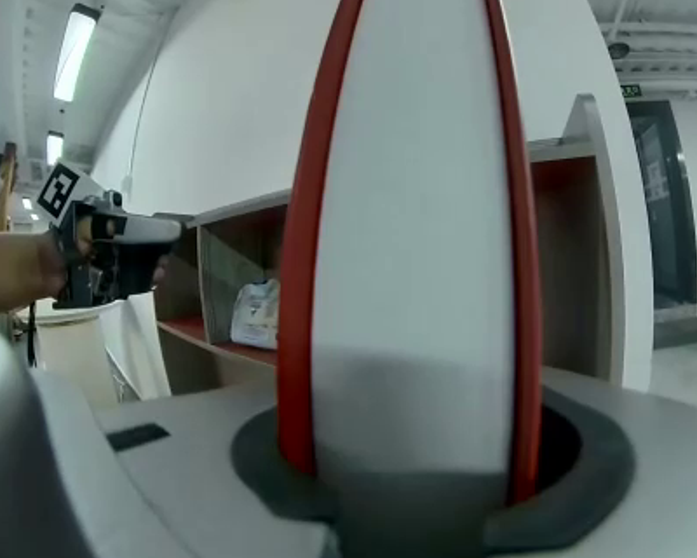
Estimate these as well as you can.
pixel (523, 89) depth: 24.0 cm
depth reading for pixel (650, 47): 64.4 cm
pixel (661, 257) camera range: 166.4 cm
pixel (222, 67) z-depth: 68.5 cm
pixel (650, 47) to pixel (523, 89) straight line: 259.2 cm
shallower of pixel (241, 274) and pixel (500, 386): pixel (500, 386)
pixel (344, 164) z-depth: 6.4 cm
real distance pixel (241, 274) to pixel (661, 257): 386.7 cm
